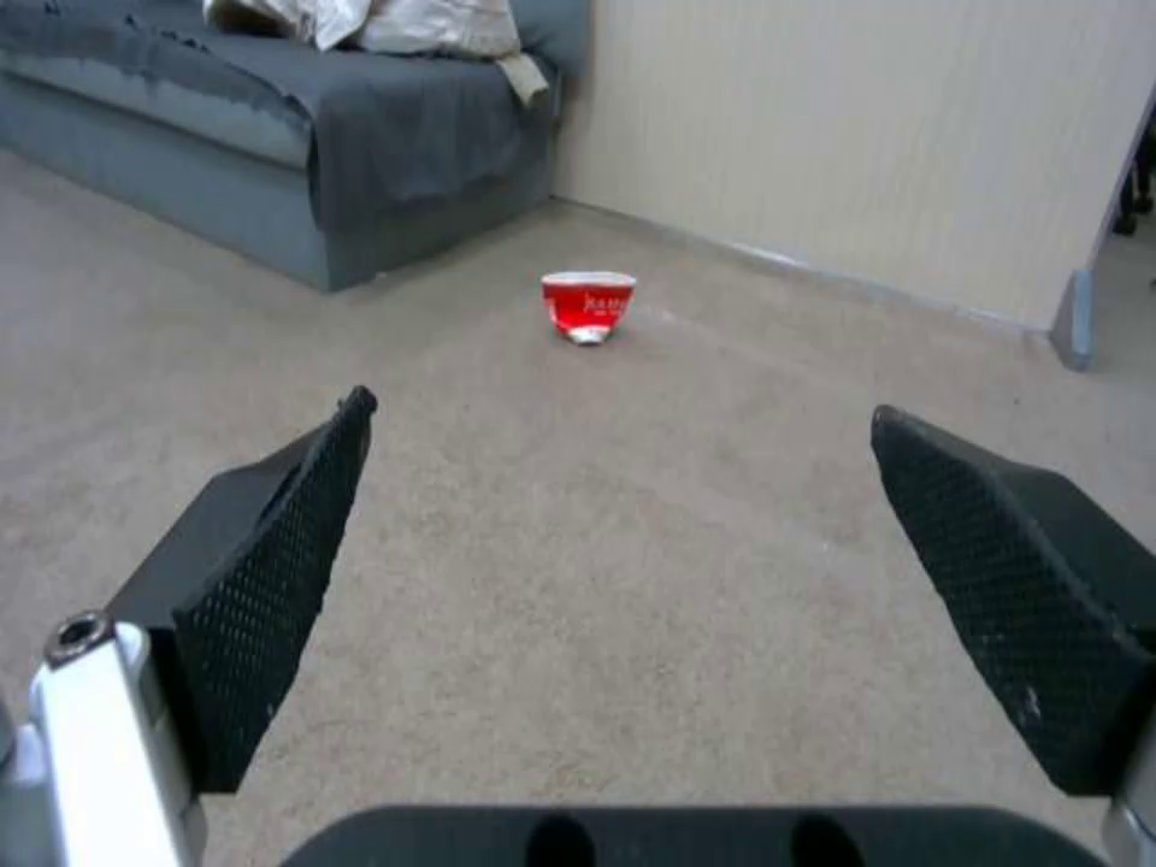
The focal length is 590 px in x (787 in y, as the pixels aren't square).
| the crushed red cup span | 5.2 in |
